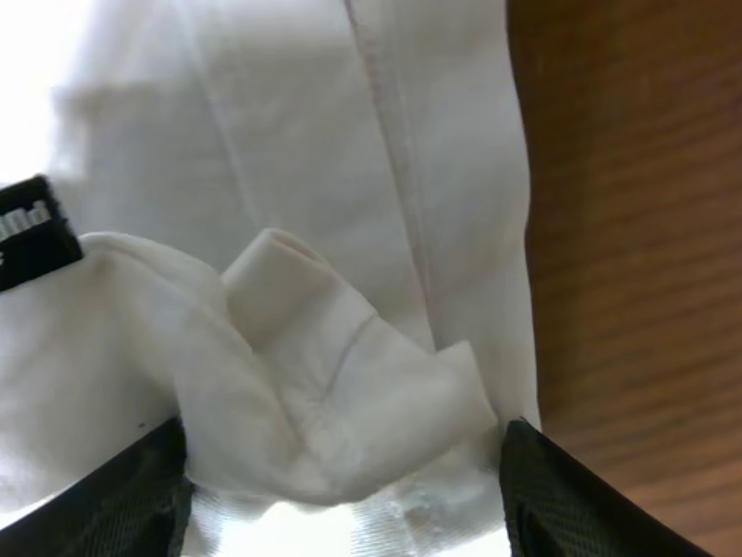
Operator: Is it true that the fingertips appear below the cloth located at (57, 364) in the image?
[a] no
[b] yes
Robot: [b]
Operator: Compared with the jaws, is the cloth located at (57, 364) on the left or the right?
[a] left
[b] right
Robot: [a]
